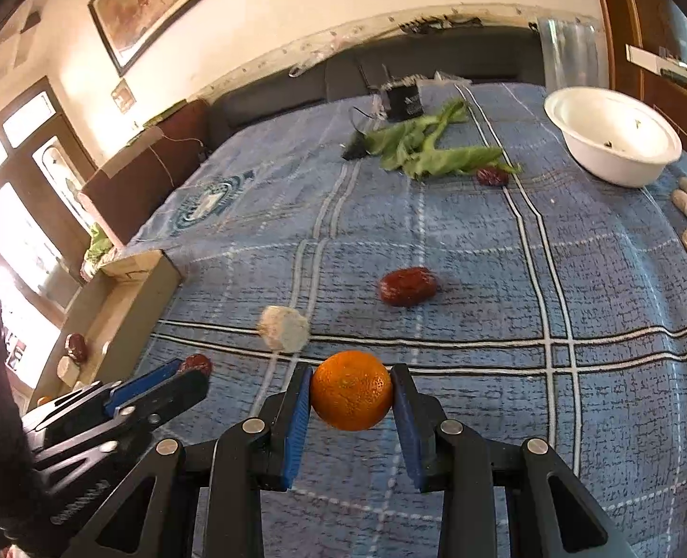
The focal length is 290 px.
**How much extra depth does the surface at (x=177, y=77) have over the surface at (x=125, y=309) in cm? Leave out the unit.**
114.5

**Find the real distance, not the image one, between the surface at (x=271, y=229) and the surface at (x=498, y=136). (Unit: cm) Leave out the unit.**
26.8

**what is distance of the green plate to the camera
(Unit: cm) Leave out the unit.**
Not found.

**the depth at the orange in cm? Leave out the unit.**
10.2

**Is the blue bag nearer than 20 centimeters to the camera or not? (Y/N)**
Not found.

